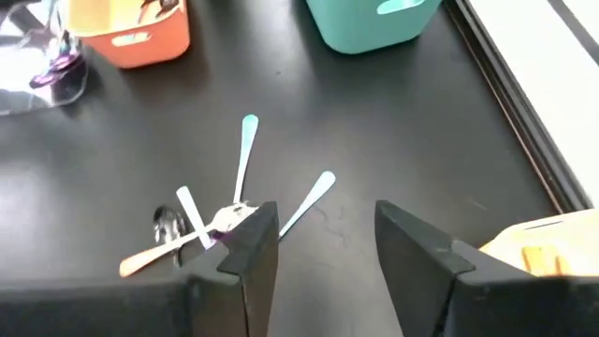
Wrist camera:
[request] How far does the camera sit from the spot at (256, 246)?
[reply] From where the picture was taken, the spot at (256, 246) is about 7.0 cm away.
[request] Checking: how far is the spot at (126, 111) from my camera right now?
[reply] The camera sees the spot at (126, 111) at a depth of 43.4 cm.
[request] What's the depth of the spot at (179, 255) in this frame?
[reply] The spot at (179, 255) lies at roughly 35.0 cm from the camera.
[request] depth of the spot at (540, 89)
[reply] The depth of the spot at (540, 89) is 39.5 cm.
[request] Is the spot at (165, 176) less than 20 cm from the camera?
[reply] no
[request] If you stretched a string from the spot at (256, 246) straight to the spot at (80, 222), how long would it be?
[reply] The estimated distance from the spot at (80, 222) to the spot at (256, 246) is 40.2 cm.
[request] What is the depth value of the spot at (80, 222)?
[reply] The depth of the spot at (80, 222) is 37.3 cm.
